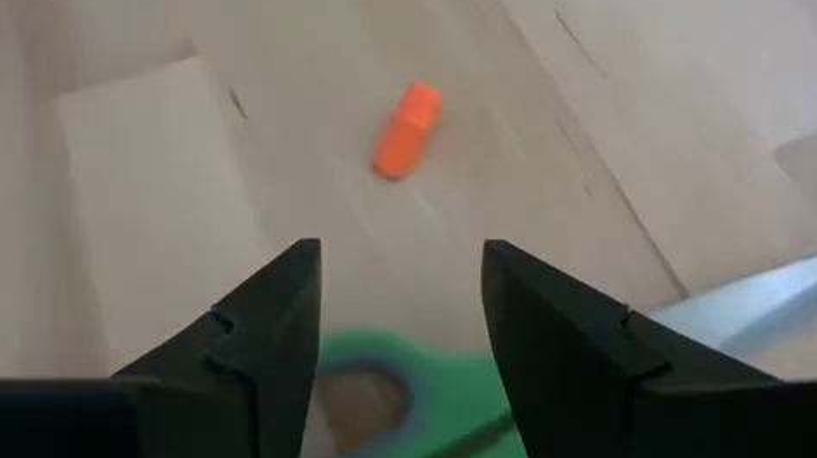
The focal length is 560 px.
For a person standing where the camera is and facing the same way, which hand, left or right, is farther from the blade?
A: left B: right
A
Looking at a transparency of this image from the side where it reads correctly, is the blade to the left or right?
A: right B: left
A
